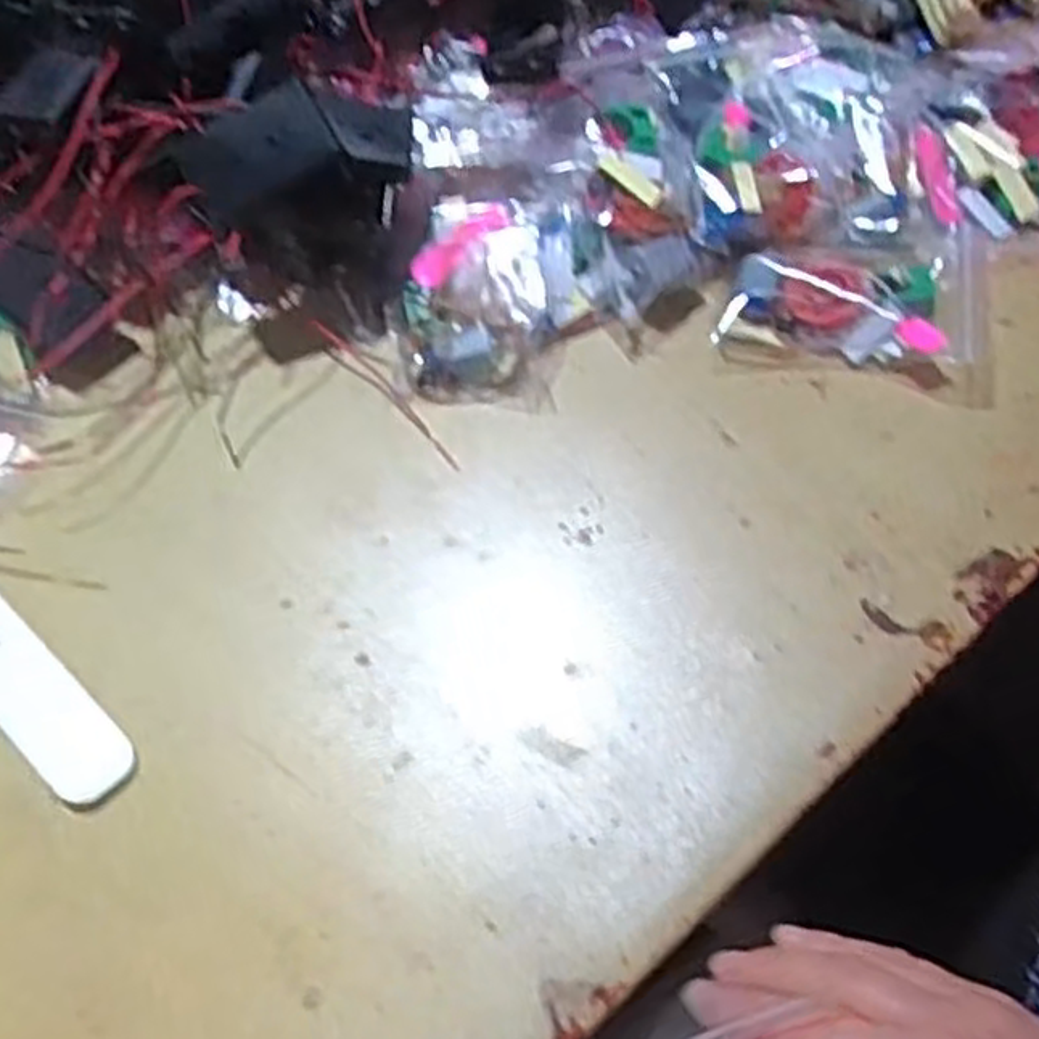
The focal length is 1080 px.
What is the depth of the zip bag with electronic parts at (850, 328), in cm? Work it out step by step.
Edge pixels: (712, 328), (989, 327)
Real size ≈ 11.9 cm
Size in pixels = √((989 - 712)² + (328 - 327)²) = 277 px
Distance = focal length · real size / size in pixels = 1080 · 11.9 / 277 = 46.4 cm
